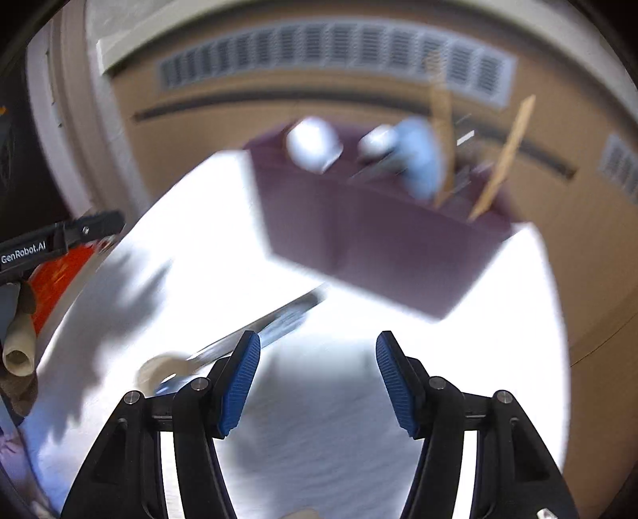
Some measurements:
What is the depth value of the metal utensil at column 280, row 313?
0.190 m
Along the viewing direction, how far away is point column 414, row 242?
0.138 m
For this image, determine the depth of point column 253, row 426.
0.135 m
From this vantage point, how far off is point column 238, row 262?
0.224 m
